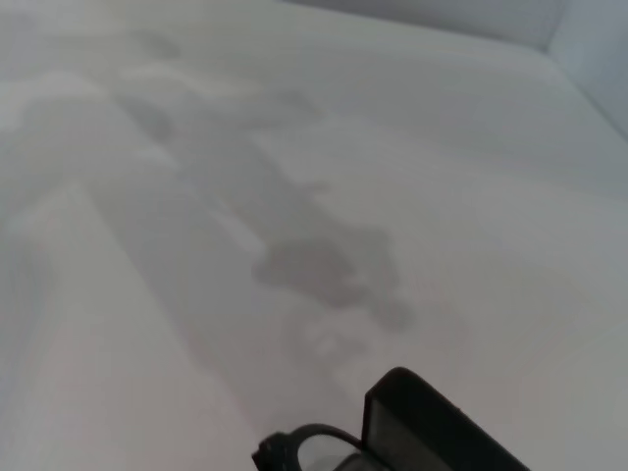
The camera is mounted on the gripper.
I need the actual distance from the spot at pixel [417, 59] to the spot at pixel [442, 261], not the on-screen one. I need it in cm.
31.1 centimeters.
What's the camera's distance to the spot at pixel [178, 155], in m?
0.389 meters.
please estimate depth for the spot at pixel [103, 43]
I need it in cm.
47.9 centimeters.
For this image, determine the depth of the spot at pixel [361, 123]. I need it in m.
0.484 meters.
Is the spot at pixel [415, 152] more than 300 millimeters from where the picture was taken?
Yes.
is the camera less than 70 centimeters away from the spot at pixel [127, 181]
Yes.
